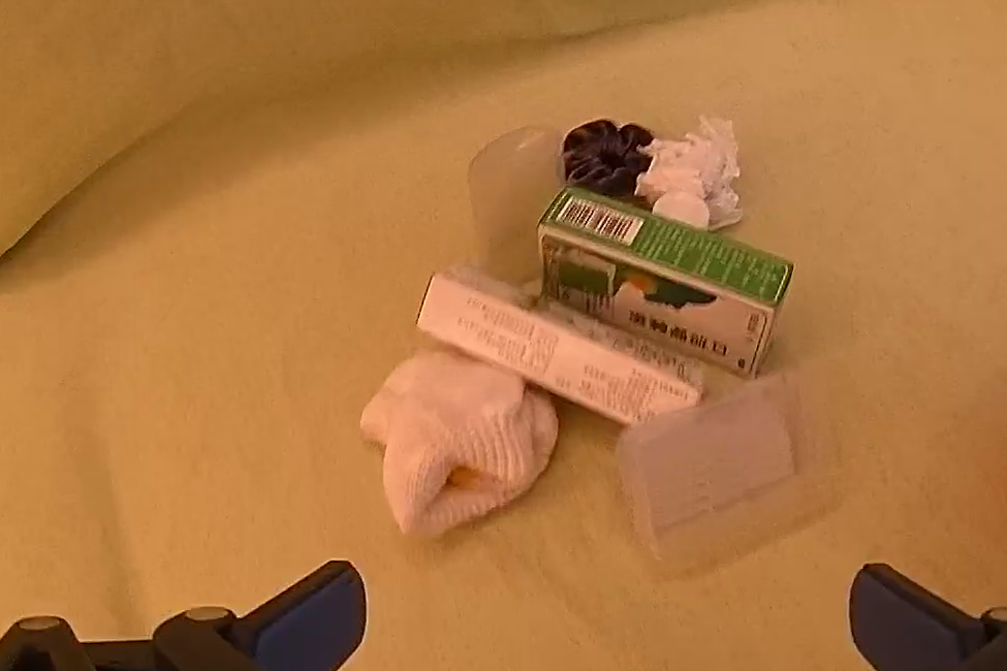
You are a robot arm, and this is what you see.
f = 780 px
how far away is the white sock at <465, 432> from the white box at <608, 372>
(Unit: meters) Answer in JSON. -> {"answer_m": 0.062}
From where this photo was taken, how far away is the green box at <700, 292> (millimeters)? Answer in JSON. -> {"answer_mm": 317}
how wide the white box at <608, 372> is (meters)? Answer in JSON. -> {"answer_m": 0.029}
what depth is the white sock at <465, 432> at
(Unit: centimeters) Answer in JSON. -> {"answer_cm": 30.3}
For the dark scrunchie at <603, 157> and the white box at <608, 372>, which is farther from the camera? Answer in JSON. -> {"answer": "dark scrunchie"}
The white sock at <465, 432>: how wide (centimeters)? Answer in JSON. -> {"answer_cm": 7.3}
